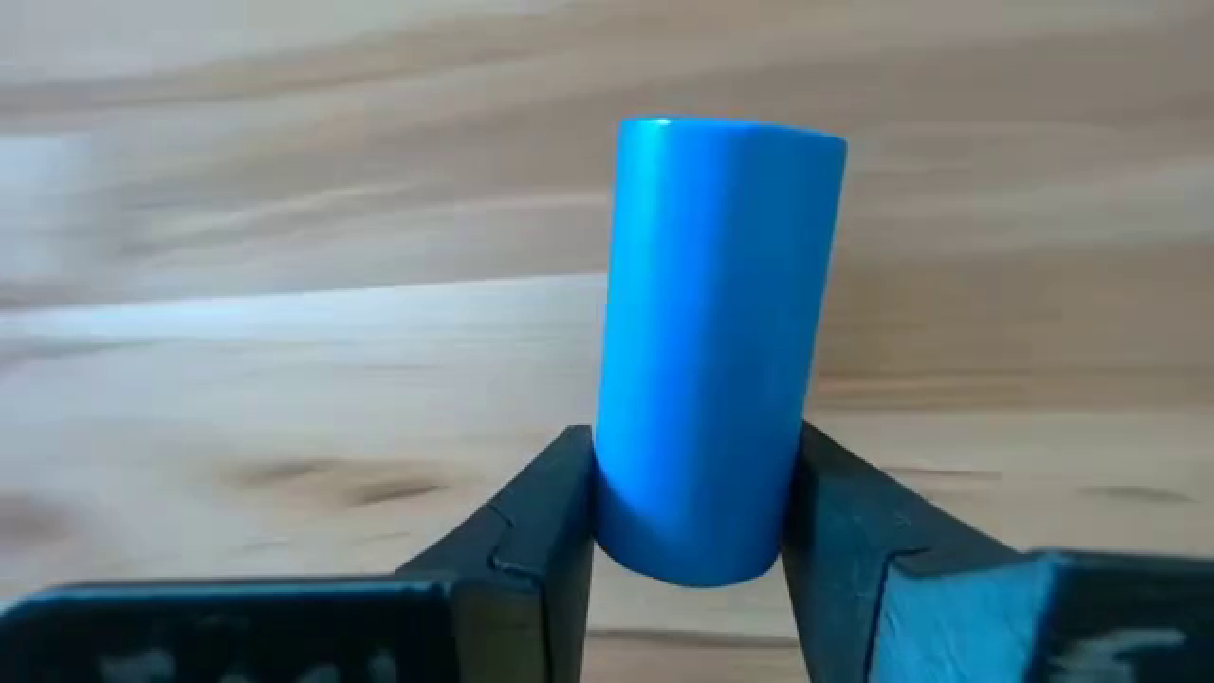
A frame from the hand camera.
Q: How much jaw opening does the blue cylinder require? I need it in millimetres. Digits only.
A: 27
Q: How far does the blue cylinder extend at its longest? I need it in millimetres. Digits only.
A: 60
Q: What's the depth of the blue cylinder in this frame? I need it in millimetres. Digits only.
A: 72
